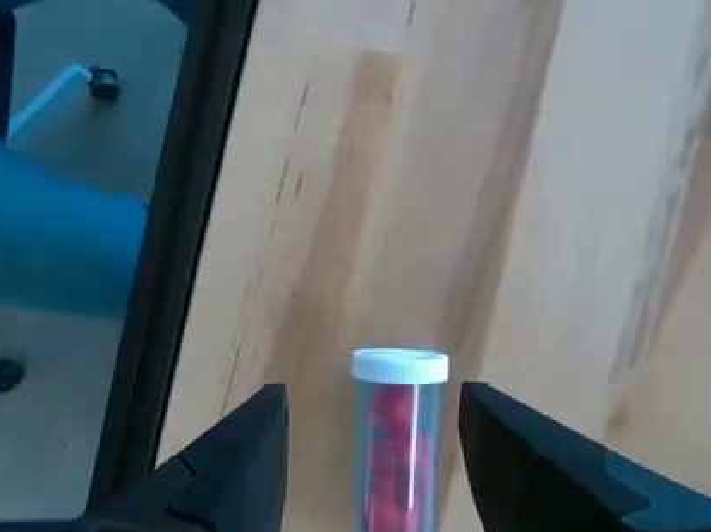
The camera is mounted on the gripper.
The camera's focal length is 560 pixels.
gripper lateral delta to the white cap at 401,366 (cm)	right 0.7
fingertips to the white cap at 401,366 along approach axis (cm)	2.9
